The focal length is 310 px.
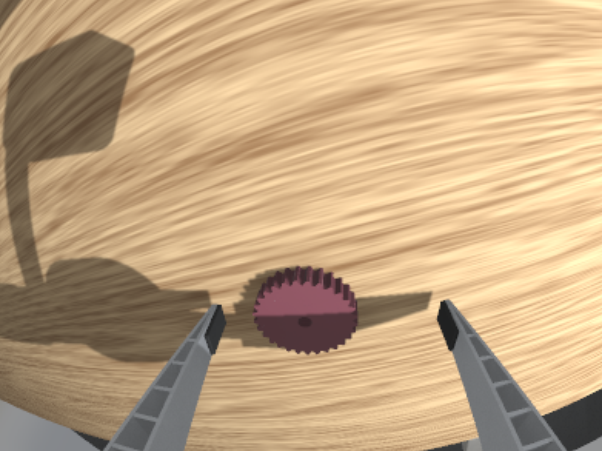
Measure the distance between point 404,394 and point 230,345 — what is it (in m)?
0.125

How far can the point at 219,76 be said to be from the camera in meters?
0.106

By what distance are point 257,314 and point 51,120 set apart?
5.81 inches

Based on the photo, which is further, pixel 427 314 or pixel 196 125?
pixel 427 314

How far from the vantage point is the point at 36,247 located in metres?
0.162

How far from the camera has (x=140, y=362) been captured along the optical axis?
0.204 metres

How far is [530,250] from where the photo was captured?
125mm

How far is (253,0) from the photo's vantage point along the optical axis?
91 mm

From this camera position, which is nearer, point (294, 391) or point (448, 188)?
point (448, 188)

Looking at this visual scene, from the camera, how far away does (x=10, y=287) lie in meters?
0.193

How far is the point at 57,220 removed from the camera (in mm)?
148

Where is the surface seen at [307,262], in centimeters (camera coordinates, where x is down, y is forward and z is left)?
(1.7, 14.1, -0.3)

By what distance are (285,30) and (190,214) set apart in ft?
0.288

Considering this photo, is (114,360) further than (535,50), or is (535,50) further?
(114,360)

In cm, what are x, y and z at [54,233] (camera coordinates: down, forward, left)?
(0.4, 15.3, 15.5)

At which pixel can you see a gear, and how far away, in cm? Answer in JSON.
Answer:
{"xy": [305, 300], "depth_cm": 13.7}

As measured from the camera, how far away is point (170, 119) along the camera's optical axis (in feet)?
0.379

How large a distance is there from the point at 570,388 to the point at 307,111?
0.326 m
